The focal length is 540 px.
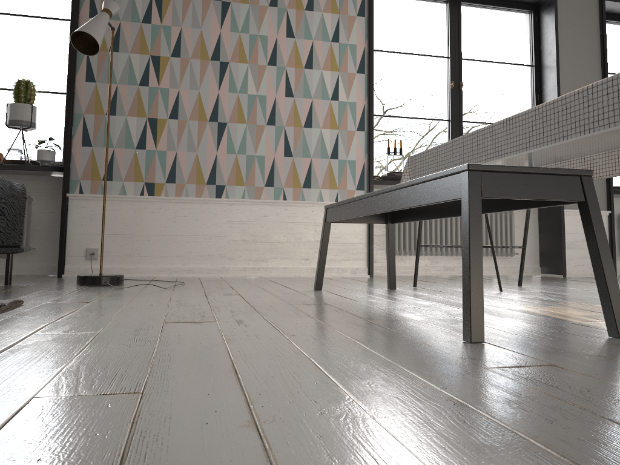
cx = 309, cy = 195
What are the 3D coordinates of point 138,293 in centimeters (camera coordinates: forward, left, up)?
(263, 84, -48)

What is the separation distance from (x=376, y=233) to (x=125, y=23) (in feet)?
8.69

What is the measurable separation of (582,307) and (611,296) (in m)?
0.85

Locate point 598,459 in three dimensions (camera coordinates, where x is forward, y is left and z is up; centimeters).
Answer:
(59, -32, -29)

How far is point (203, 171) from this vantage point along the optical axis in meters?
4.11

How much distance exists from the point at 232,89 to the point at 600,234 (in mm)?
3227

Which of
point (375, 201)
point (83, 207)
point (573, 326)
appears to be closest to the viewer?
point (573, 326)

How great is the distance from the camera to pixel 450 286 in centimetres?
337

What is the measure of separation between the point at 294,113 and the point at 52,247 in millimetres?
2130

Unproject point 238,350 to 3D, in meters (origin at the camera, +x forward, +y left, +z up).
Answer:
(1.20, 0.16, -0.34)

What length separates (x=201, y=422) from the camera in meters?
0.70

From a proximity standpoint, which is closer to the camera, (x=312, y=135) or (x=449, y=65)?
(x=312, y=135)

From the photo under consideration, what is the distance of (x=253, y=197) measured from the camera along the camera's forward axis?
13.7ft

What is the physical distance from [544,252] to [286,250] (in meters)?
2.47

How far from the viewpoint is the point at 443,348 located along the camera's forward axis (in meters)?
1.25

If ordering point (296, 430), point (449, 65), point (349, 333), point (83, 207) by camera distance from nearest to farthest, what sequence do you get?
point (296, 430)
point (349, 333)
point (83, 207)
point (449, 65)

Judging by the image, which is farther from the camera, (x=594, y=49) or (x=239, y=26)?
(x=594, y=49)

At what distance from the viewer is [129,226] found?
3945mm

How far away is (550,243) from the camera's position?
487 centimetres

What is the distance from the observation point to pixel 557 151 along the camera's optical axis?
2781 mm

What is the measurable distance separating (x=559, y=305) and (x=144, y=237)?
285 cm

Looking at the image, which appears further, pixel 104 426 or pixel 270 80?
pixel 270 80

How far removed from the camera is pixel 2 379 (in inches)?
35.7
